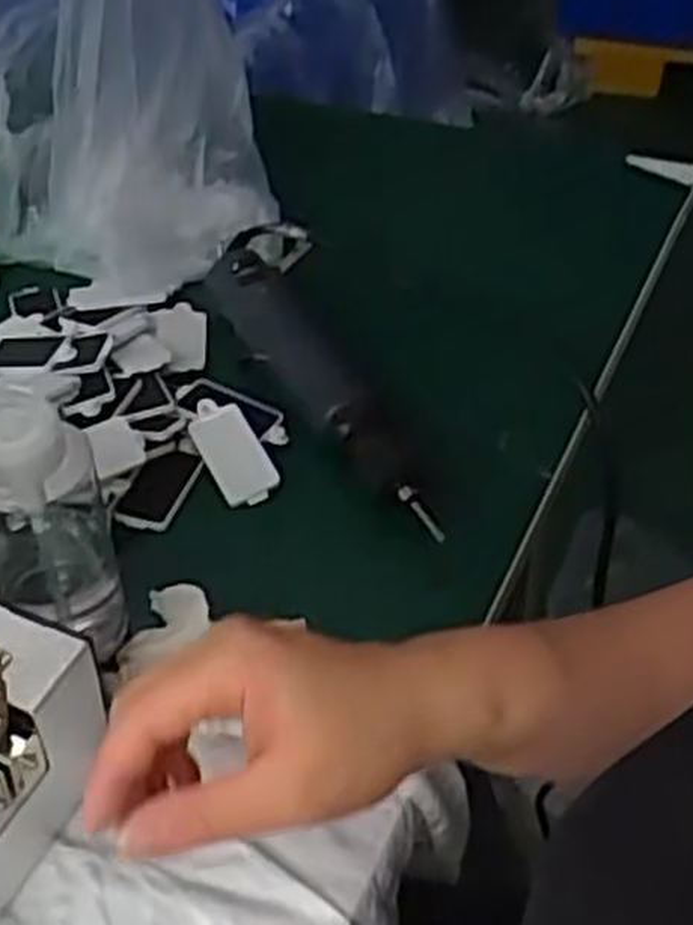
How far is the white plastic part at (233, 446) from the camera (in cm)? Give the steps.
Opposite edges: (202, 399), (261, 502)
True span ≈ 6.7 cm
Span in pixels = √((261 − 202)² + (502 − 399)²) = 119 px
Focal length ≈ 1150 px
Distance from the camera = focal length × true span / span in pixels = 1150 × 6.7 / 119 = 64.7 cm
